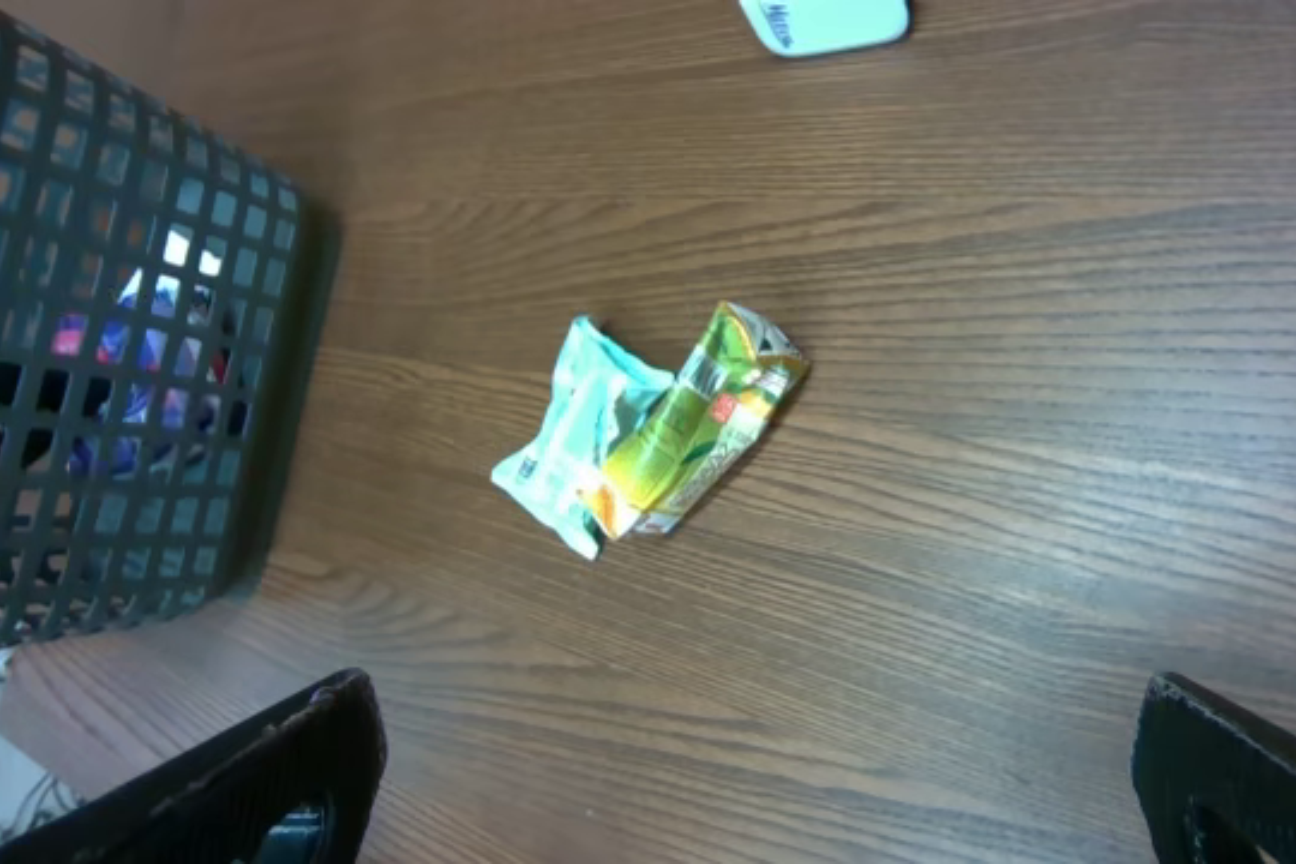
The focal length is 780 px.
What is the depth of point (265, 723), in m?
0.076
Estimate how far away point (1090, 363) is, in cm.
35.9
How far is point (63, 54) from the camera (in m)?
0.451
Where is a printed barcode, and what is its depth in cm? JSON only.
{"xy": [699, 373], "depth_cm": 38.4}
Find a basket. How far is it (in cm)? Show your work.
Pixel: (166, 253)
Opposite edges: (164, 106), (164, 615)
Size in pixels = 615 - 106 = 509 px
True size ≈ 34.5 cm
Distance = focal length × true size / size in pixels = 780 × 34.5 / 509 = 52.9 cm
